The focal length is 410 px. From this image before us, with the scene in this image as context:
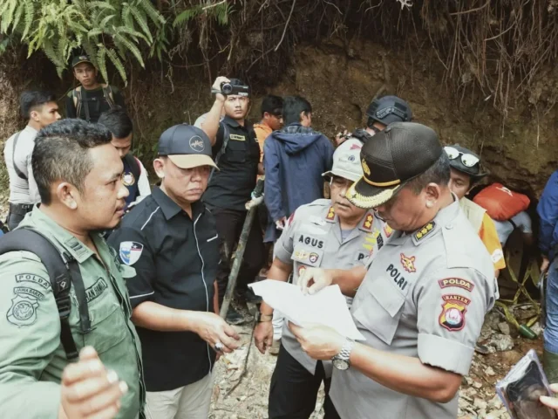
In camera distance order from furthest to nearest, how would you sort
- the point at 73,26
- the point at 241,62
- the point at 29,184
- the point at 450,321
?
the point at 241,62
the point at 73,26
the point at 29,184
the point at 450,321

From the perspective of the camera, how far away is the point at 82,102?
199 inches

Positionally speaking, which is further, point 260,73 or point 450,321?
point 260,73

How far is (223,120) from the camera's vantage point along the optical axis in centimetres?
444

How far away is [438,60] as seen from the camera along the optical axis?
459 centimetres

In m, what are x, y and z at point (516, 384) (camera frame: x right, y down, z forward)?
(0.76, 0.56, 1.32)

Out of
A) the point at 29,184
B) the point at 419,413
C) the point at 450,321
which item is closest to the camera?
the point at 450,321

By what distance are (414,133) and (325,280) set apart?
2.83 feet

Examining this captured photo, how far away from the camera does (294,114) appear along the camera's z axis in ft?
14.2

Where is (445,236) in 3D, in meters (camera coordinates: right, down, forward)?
(0.65, 0.11, 1.61)

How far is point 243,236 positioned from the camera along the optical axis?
407 centimetres

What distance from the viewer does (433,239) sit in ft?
5.37

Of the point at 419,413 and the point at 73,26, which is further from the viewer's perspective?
the point at 73,26

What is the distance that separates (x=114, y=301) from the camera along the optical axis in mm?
1562

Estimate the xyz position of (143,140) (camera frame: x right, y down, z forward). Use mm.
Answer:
(-2005, -1012, 6094)

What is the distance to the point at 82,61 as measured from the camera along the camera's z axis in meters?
4.94

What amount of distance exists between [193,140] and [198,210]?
1.35 ft

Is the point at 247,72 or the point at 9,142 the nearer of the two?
the point at 9,142

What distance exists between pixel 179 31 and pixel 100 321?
15.5 ft

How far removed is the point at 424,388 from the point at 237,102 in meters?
3.48

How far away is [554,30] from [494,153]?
4.21 ft

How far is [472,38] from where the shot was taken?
418 centimetres

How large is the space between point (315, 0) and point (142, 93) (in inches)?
110
